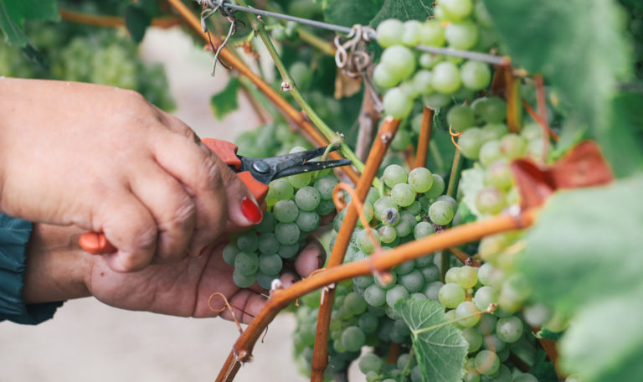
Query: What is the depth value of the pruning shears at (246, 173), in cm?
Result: Approx. 51.0 centimetres.
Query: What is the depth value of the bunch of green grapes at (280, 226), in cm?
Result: Approx. 51.9 centimetres.
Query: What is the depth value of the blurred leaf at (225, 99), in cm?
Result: Approx. 85.3 centimetres.
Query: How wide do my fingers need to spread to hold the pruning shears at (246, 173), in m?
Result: Approx. 0.042 metres.
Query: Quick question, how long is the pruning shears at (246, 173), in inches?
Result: Approx. 6.5 inches.
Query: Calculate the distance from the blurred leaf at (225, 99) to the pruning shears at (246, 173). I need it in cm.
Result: Approx. 35.7 centimetres.
